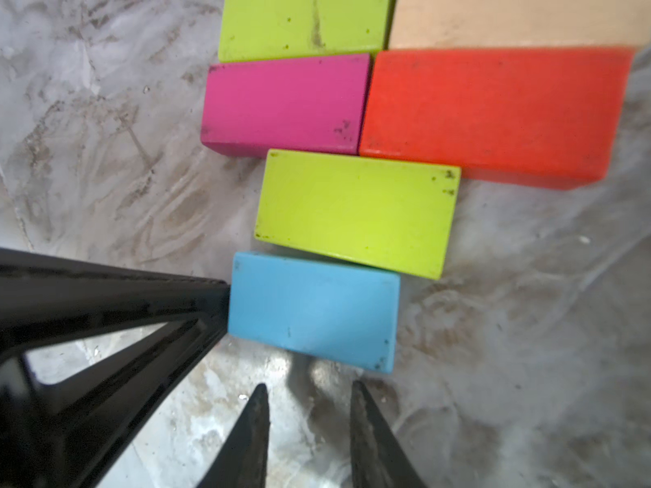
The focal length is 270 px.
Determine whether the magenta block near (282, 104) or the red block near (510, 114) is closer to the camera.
The red block.
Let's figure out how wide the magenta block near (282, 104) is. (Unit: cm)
About 2.8 centimetres.
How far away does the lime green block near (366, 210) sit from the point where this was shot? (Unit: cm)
About 8.2 centimetres.
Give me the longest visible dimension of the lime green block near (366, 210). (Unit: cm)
About 5.9 centimetres.
